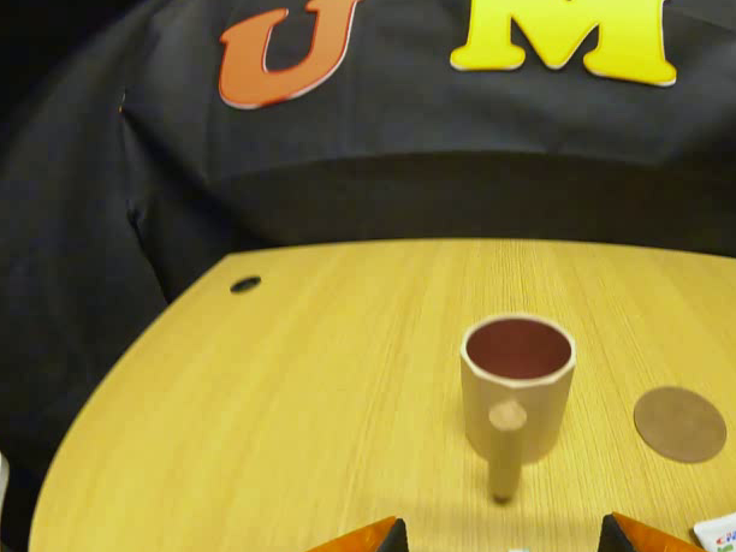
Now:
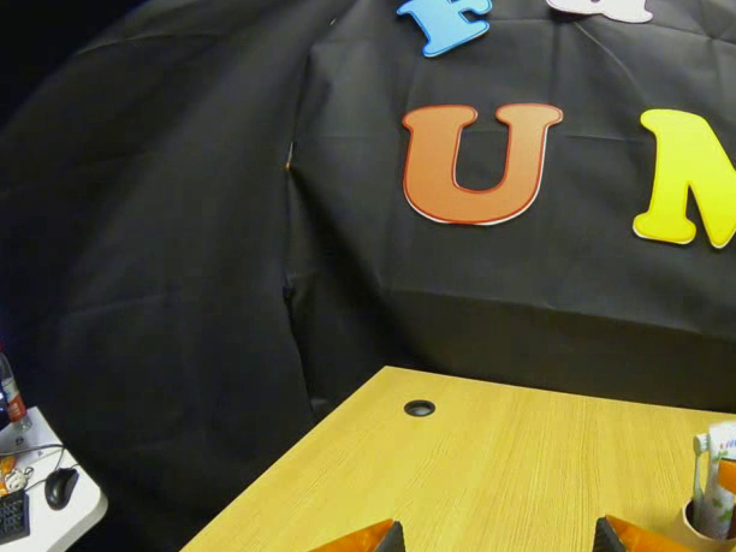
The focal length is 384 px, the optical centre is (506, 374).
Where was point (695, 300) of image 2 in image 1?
[533, 119]
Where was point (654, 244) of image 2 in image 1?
[478, 74]
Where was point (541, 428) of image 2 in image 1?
[370, 281]
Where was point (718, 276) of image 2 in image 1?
[559, 95]
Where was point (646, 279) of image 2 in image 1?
[472, 107]
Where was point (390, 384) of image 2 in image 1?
[225, 269]
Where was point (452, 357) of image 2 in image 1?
[286, 229]
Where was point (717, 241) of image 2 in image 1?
[552, 61]
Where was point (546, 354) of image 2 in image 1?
[376, 205]
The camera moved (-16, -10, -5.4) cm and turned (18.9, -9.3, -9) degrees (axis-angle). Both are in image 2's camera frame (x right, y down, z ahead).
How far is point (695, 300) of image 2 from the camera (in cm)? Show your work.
In image 1: (533, 119)
Lens distortion: too large to triangulate
Estimated depth ≈ 63.2 cm
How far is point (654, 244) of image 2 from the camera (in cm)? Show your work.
In image 1: (478, 74)
Lens distortion: too large to triangulate
Estimated depth ≈ 61.8 cm
